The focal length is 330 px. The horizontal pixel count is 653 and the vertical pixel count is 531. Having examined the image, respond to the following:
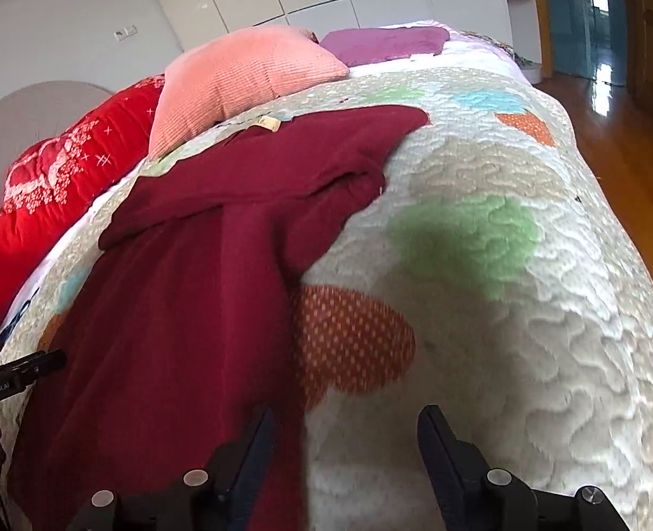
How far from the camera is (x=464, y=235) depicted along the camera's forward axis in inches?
7.64

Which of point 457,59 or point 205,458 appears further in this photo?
point 457,59

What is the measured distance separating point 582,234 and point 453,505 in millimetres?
198

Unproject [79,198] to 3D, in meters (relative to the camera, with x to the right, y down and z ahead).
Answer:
(-0.560, -0.184, 0.598)

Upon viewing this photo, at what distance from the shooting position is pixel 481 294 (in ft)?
0.528

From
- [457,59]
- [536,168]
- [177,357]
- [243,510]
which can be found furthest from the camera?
[457,59]

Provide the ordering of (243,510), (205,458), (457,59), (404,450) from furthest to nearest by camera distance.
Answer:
1. (457,59)
2. (205,458)
3. (404,450)
4. (243,510)

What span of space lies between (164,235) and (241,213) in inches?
3.78

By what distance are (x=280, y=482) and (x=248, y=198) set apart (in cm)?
22.9

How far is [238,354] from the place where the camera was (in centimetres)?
16.7

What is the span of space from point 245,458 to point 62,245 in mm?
711

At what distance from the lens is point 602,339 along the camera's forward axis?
12.4cm

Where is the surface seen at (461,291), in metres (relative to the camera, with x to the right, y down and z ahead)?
(0.072, 0.012, 0.166)

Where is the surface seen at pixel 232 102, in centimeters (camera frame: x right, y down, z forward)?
(-17.8, -32.1, 57.0)

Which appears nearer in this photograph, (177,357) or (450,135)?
(177,357)

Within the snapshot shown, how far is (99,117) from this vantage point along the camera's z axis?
25.19 inches

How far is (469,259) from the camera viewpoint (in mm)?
179

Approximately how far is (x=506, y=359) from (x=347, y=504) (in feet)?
0.314

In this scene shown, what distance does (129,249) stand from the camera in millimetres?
324

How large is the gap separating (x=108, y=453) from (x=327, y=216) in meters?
0.226

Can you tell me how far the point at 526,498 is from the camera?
0.053 metres

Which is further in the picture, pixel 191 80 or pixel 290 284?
pixel 191 80

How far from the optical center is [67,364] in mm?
236
